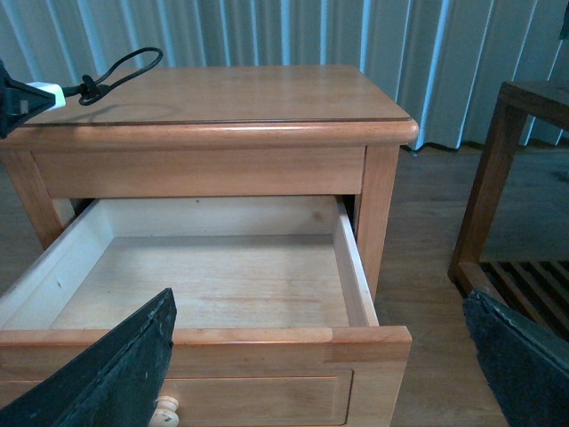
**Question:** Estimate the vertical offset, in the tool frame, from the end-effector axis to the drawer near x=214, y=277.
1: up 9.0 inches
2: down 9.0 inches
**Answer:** 2: down 9.0 inches

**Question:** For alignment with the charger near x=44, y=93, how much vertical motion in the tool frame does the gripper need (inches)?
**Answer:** up 0.3 inches

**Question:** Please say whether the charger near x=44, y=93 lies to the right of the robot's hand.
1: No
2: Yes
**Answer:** 1: No

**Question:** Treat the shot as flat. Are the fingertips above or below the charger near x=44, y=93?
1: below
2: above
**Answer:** 1: below

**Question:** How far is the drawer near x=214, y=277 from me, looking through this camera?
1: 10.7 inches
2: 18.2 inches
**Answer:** 2: 18.2 inches

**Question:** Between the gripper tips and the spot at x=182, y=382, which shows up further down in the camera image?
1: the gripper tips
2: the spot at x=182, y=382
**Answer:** 2: the spot at x=182, y=382

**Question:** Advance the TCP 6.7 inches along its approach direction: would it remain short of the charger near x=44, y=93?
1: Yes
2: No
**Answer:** 1: Yes

